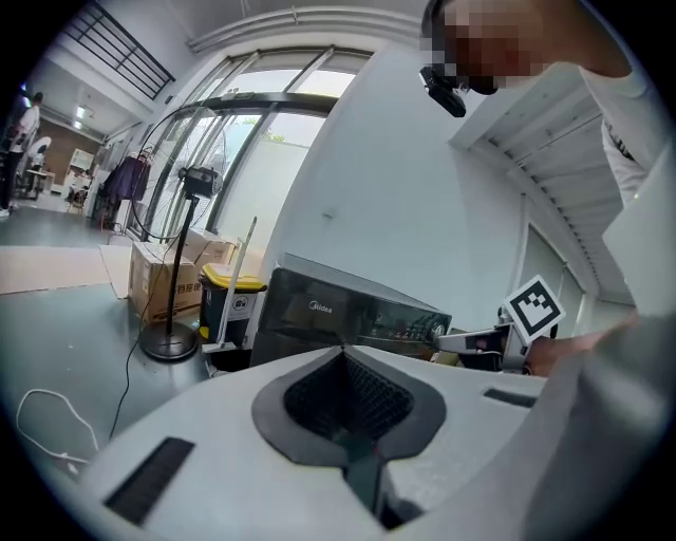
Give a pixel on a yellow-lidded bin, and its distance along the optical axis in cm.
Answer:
[217,301], 88.6 cm

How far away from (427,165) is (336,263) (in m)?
1.186

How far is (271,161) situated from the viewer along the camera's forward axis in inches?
60.80

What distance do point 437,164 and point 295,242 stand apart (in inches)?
56.81

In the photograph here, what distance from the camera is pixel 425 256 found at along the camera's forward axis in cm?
119.4

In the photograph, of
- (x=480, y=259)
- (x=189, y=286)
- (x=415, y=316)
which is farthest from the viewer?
(x=480, y=259)

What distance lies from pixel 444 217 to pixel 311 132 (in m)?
1.703

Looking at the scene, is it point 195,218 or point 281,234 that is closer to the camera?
point 281,234

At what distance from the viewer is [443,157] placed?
1151 mm

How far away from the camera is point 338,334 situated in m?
0.332

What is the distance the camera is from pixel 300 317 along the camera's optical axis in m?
0.304

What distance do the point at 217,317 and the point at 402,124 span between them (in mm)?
2239

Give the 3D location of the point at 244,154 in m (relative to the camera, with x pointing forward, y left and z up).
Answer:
(1.514, 1.120, 1.347)

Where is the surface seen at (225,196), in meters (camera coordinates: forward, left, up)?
(1.542, 1.310, 0.829)

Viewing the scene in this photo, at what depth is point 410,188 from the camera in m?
1.178

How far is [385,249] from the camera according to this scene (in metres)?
1.205

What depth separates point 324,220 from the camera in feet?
3.987

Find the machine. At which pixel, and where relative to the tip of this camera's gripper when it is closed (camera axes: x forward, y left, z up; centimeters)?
(349, 313), offset (22.4, -1.5, -4.6)

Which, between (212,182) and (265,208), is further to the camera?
(265,208)
